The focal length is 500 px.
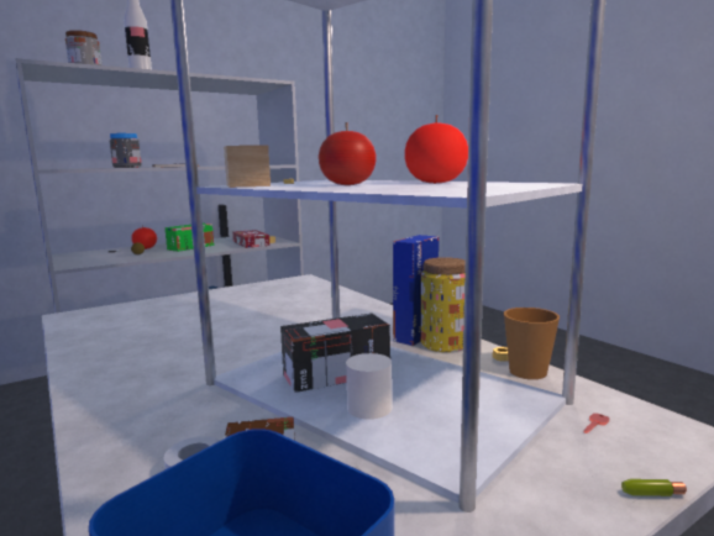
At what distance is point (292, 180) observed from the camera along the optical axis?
70.7 centimetres

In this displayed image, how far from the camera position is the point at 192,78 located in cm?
153.6

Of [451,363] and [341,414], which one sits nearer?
[341,414]

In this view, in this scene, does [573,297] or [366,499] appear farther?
[573,297]

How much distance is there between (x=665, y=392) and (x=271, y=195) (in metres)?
2.49

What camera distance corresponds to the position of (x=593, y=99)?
55.1cm

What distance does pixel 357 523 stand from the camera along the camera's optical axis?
383mm

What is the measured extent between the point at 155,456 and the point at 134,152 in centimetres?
122.3

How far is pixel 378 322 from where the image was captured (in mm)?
709

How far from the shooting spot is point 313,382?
673mm

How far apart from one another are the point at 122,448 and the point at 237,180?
337 mm

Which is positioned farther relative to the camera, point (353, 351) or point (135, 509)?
point (353, 351)

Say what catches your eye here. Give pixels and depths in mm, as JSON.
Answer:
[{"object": "jar", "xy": [442, 304], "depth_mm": 790}, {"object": "box", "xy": [409, 285], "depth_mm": 826}, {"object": "cup", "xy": [530, 341], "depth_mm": 685}, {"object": "plug", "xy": [652, 487], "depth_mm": 449}]

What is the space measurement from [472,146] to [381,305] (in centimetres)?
73.3

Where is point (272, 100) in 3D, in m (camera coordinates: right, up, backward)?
(-0.305, 0.604, -1.818)

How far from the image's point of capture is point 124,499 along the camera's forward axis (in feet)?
1.17

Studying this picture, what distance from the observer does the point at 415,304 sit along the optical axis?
0.83 m

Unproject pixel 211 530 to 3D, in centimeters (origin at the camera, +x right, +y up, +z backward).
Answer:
(-12.2, -22.1, -42.2)
